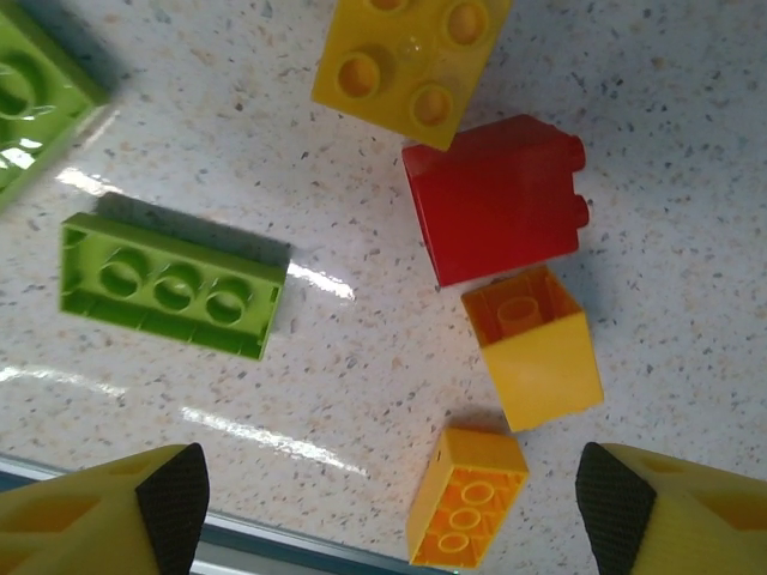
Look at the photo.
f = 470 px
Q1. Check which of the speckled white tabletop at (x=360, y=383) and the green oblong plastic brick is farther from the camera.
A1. The speckled white tabletop.

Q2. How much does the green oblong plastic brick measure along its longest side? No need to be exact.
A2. 6 cm.

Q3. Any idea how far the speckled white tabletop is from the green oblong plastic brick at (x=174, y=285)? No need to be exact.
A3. 8 cm.

